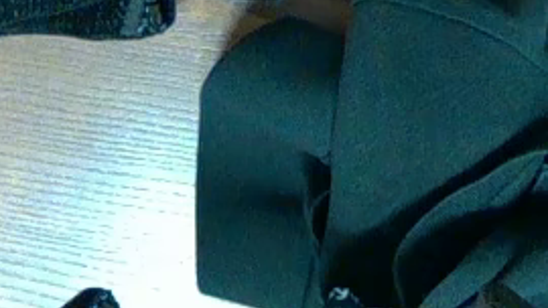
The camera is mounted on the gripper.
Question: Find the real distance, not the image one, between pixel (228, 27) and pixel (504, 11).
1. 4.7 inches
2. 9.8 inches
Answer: 1

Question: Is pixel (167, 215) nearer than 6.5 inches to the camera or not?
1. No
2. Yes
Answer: 1

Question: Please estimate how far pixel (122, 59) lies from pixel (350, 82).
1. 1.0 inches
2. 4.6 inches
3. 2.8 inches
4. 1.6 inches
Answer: 2

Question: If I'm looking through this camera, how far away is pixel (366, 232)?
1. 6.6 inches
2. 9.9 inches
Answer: 2

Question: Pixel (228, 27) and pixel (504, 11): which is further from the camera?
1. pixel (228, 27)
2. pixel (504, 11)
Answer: 1

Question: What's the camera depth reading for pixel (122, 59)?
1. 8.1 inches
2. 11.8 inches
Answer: 2

